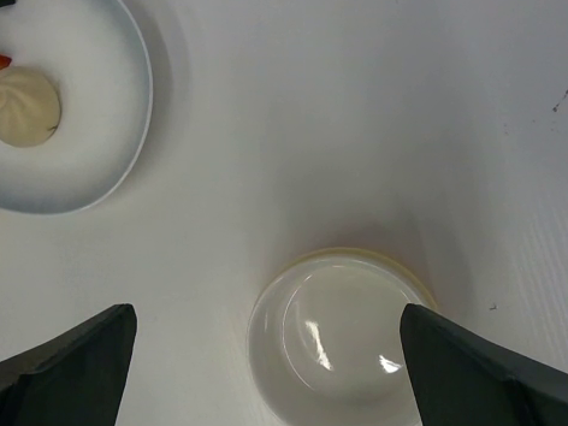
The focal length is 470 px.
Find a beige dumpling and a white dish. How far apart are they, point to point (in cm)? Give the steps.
Beige dumpling: at (22, 105), depth: about 33.9 cm
White dish: at (324, 339), depth: about 31.4 cm
Difference across the image: about 27.2 cm
Depth difference = 33.9 - 31.4 = 2.5 cm
Distance = sqrt(difference across the image^2 + depth difference^2) = sqrt(27.2^2 + 2.5^2) = 27.3 cm
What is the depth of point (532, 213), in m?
0.277
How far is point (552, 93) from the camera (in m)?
0.270
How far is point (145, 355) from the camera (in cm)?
36.2
